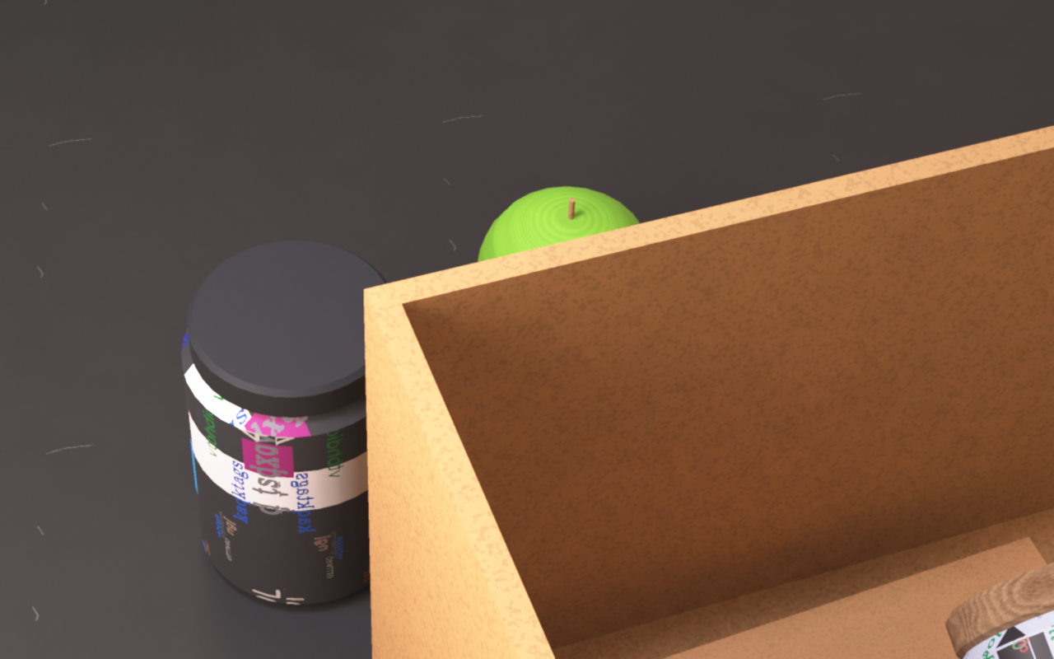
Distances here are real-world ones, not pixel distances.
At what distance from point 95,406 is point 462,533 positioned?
344 millimetres

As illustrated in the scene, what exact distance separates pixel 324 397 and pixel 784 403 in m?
0.162

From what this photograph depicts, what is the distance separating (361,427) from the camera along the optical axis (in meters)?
0.858

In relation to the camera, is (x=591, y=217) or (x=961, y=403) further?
(x=591, y=217)

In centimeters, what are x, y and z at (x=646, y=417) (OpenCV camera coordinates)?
(4.1, 3.0, 82.9)

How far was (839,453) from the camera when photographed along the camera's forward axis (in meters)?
0.887

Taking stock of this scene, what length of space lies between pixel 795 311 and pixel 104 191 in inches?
15.22

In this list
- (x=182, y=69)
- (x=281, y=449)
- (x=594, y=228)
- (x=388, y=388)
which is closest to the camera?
(x=388, y=388)

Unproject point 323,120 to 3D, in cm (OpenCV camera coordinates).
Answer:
(-9.4, -9.6, 111.0)

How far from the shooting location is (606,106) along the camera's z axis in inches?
44.22

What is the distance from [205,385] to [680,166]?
0.318 m

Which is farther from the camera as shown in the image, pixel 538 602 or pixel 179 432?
pixel 179 432

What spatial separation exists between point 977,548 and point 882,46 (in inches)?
11.82

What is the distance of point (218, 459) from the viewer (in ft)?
2.864

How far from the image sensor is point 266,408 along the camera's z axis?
2.764 ft

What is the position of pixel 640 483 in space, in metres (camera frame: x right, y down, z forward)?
(0.040, 0.055, 0.857)

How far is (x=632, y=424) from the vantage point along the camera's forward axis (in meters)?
0.829

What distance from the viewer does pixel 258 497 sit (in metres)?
0.876

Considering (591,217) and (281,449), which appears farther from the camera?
(591,217)

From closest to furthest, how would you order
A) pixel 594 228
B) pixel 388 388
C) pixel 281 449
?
1. pixel 388 388
2. pixel 281 449
3. pixel 594 228

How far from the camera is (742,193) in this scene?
108.9 centimetres

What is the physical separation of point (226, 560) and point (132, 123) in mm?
268

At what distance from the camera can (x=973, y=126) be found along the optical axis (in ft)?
3.685
